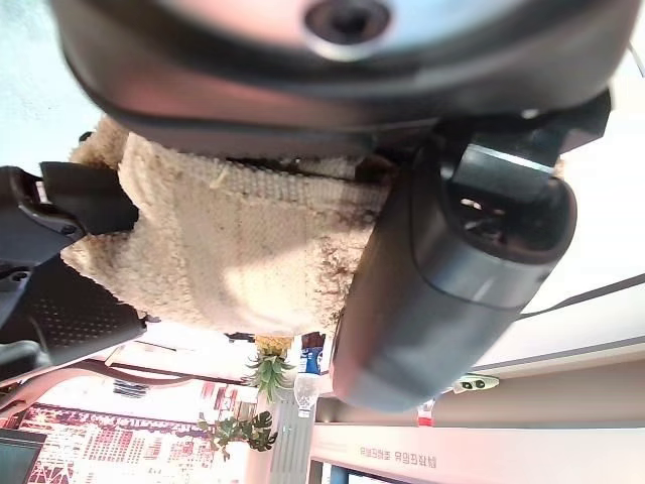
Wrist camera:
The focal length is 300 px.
Which one's nearer, pixel (266, 155) or pixel (396, 81)? Answer: pixel (396, 81)
Pixel (507, 236) is how far from the camera (cm)? Answer: 6.2
Check which of pixel (390, 342) and pixel (14, 246) is farther from the camera. Answer: pixel (14, 246)
